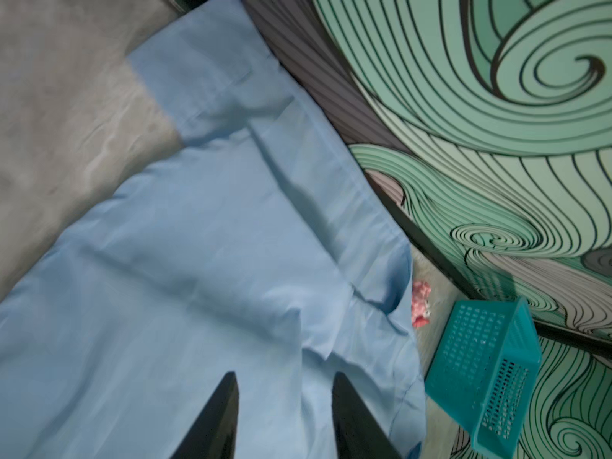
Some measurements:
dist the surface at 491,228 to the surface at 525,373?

50.3 centimeters

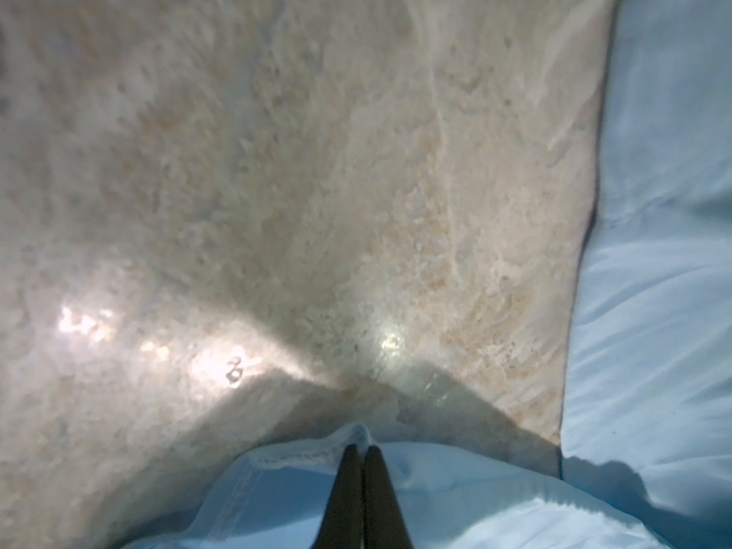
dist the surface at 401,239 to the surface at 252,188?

3.9 centimeters

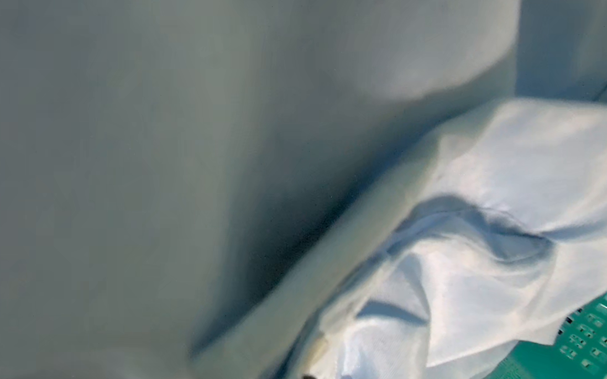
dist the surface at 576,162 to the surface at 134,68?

11.6 centimeters

